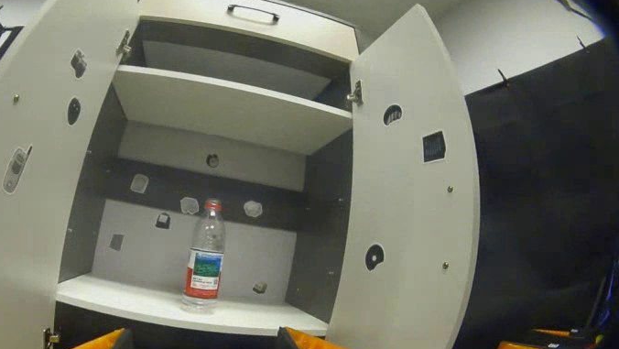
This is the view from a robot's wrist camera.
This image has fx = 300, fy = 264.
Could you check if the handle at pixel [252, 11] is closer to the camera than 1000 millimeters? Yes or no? yes
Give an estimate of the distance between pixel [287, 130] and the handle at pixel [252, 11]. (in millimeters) 319 millimeters
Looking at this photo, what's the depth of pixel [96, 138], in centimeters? 42.4 centimeters
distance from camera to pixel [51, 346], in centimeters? 23.7 centimeters
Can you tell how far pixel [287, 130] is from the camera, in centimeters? 64.1 centimeters
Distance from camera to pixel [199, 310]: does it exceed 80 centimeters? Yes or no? no
